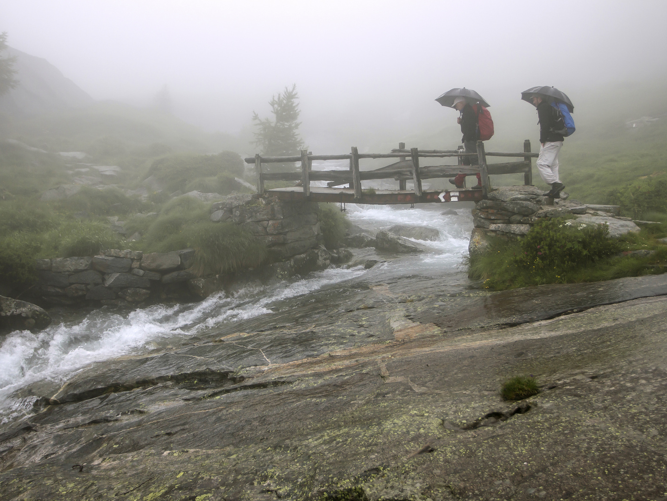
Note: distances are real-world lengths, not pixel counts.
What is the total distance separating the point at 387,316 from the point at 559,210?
4692 millimetres

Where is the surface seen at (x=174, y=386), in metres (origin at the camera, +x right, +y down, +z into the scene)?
(-2.39, 2.04, 5.57)

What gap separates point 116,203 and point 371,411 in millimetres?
19504

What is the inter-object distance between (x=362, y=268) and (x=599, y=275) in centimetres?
830

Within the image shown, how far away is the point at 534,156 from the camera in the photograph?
9.60m

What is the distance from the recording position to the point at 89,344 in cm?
870

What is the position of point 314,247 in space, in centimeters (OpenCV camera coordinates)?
(-74, -12, 1436)

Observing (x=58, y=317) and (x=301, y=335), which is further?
(x=58, y=317)

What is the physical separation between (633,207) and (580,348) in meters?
11.0

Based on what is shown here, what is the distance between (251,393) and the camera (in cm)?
467

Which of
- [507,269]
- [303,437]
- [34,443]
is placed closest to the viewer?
[303,437]

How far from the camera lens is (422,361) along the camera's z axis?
4.40 meters

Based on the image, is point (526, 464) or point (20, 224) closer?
point (526, 464)

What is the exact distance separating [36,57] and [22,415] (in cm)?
8206

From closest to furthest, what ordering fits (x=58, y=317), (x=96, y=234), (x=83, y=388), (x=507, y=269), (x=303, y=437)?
1. (x=303, y=437)
2. (x=83, y=388)
3. (x=507, y=269)
4. (x=58, y=317)
5. (x=96, y=234)

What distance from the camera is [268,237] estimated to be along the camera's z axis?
12.8 m

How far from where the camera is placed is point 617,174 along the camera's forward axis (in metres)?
18.8

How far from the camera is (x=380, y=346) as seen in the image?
18.0 ft

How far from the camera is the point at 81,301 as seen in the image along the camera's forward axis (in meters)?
10.8

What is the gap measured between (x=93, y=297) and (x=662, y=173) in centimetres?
2244

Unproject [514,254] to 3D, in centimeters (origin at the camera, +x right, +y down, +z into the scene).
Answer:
(397, 8, 802)

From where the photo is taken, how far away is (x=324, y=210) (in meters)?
17.1

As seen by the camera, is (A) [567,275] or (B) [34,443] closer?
(B) [34,443]
